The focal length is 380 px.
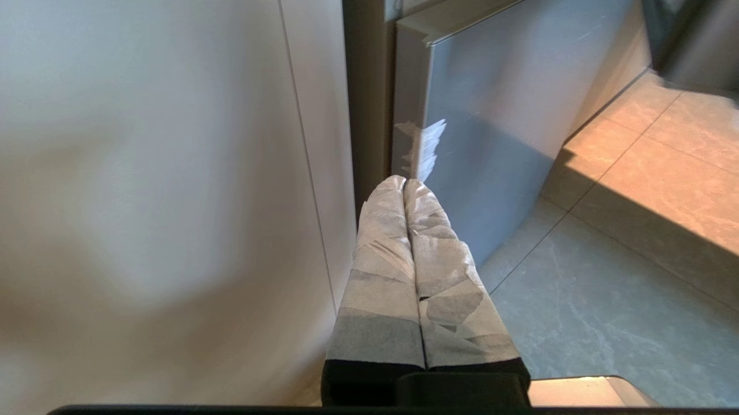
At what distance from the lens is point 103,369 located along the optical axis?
38.1 cm

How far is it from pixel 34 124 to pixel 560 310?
111.8cm

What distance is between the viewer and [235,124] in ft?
1.097

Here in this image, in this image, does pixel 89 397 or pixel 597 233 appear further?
pixel 597 233

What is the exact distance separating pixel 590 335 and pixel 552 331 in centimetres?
9.8

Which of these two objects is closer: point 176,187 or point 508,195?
point 176,187

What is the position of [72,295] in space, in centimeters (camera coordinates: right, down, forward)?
(-24.6, 7.0, 31.2)

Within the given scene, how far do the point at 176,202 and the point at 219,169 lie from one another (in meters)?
0.047

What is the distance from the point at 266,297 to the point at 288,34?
13.89 inches

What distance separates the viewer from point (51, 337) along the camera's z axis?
1.050 ft

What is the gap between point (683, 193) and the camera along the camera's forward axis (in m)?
1.281

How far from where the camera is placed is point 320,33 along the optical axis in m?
0.345

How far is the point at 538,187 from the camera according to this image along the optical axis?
1.054m

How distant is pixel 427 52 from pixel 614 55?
3.636 ft

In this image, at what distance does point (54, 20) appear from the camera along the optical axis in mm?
211

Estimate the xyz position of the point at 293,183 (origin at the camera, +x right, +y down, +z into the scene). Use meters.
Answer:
(-0.086, -0.033, 0.438)

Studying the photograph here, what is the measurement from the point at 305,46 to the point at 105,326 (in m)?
0.322

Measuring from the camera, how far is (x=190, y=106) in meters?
0.295

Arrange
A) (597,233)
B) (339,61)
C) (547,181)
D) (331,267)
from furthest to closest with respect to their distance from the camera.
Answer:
(547,181) > (597,233) > (331,267) > (339,61)

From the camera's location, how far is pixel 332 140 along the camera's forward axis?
44.7cm

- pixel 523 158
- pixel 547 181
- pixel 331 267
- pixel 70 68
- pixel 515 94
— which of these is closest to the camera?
pixel 70 68

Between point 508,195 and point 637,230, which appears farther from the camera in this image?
point 637,230

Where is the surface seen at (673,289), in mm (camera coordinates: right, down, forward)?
(859, 219, 1050)
